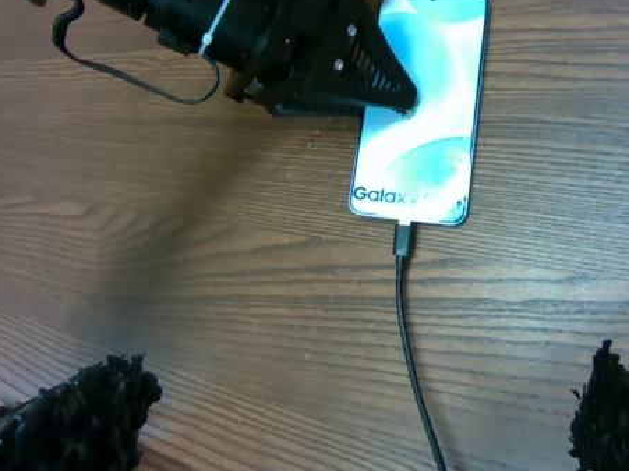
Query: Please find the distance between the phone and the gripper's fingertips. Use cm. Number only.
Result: 21.0
